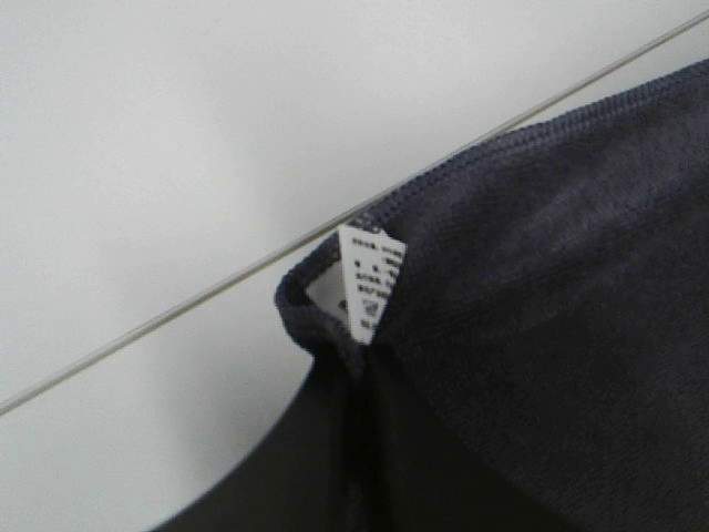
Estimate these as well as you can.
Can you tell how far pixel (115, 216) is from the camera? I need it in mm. That's 245 millimetres.
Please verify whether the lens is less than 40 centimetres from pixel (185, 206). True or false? true
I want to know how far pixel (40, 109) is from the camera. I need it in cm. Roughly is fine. Around 27 centimetres.
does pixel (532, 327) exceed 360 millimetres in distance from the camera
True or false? false
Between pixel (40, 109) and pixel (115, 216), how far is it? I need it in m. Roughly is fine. It comes to 0.08 metres.
